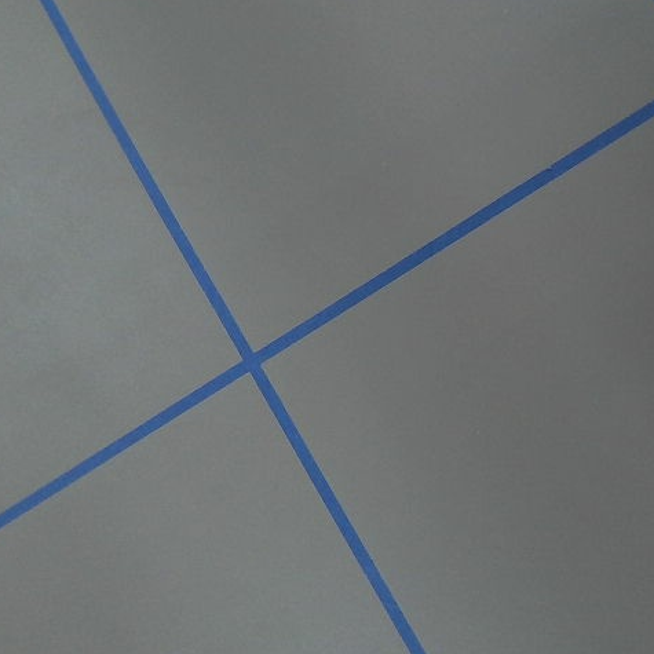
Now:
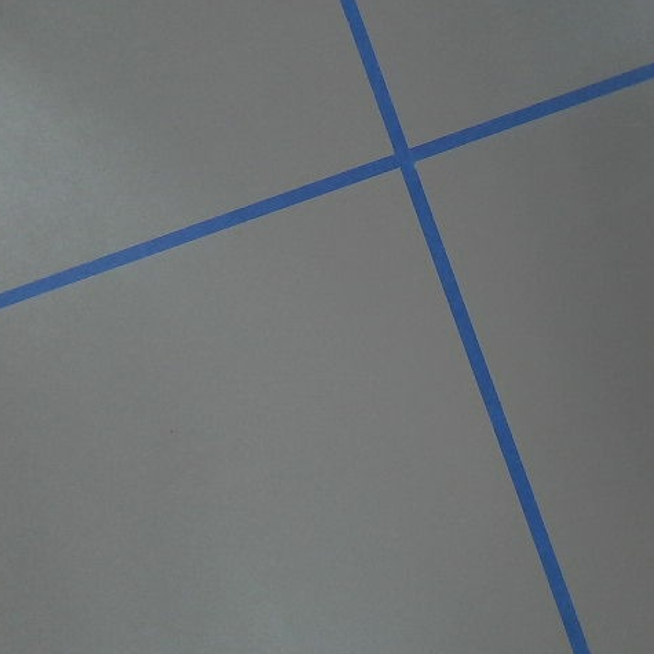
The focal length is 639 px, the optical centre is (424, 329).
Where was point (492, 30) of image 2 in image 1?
[303, 232]
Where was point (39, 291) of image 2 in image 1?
out of view
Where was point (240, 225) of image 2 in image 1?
[132, 445]
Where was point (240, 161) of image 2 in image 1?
[121, 391]
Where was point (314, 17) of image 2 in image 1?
[154, 253]
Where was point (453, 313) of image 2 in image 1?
[321, 488]
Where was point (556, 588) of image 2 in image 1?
out of view
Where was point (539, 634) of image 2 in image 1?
out of view
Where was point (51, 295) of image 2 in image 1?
[1, 531]
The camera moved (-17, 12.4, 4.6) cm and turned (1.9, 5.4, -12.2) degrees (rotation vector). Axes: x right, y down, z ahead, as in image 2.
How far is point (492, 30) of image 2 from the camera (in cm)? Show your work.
In image 1: (303, 232)
Lens distortion: small
Without the rotation = (303, 232) rotated by (-1.9, -5.4, 12.2) degrees = (262, 221)
Disparity in x = 262 - 492 = -230 px
Pixels from centre = 262 - 424 = -162 px
Depth = (focal length * move right - pixels from centre * move ahead) / disparity = (639 * (-17) - (-162) * 4.6) / (-230) = (-10863 - (-745.2)) / (-230) = -10117.8 / (-230) = 44.0 cm
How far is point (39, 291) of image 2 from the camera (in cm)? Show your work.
In image 1: out of view, so can't triangulate
Estimated depth: about 43.8 cm
